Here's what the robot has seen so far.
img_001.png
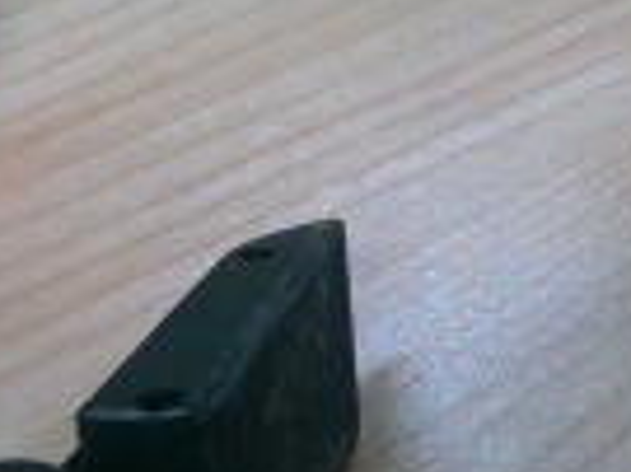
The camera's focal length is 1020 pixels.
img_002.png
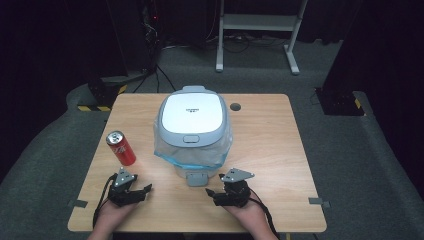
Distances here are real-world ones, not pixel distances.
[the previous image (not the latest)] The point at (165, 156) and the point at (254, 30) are 21 mm apart.
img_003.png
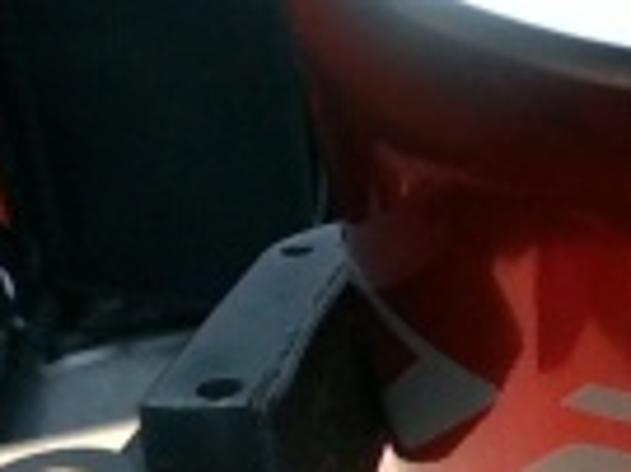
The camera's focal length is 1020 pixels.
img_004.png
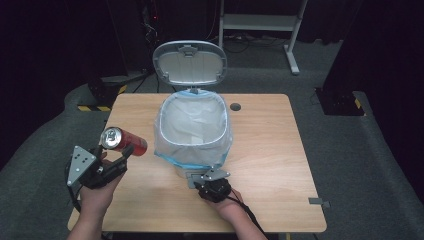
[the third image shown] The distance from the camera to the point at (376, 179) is 67 mm.
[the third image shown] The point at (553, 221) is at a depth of 57 mm.
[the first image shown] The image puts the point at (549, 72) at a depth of 125 mm.
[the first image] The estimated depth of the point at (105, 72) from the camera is 138 mm.
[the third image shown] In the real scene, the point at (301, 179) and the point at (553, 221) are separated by 1677 mm, point to point.
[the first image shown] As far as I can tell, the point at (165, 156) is 129 mm from the camera.
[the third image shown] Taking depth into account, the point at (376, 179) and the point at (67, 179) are 1832 mm apart.
